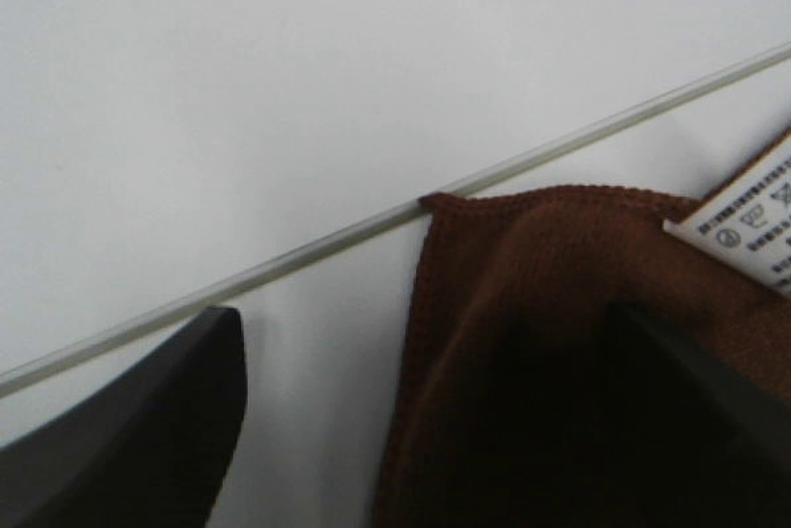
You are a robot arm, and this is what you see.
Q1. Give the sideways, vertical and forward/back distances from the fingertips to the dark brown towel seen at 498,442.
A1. Right 1.4 cm, down 1.6 cm, back 0.6 cm.

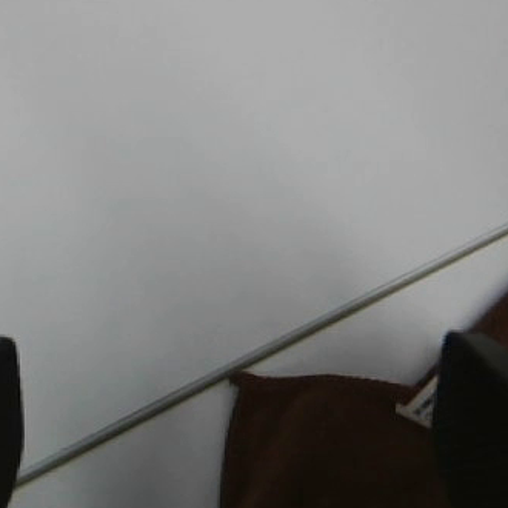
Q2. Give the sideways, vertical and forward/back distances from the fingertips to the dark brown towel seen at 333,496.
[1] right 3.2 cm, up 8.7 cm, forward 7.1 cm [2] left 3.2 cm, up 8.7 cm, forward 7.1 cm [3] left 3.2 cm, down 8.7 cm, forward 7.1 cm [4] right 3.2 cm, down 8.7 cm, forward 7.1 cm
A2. 4

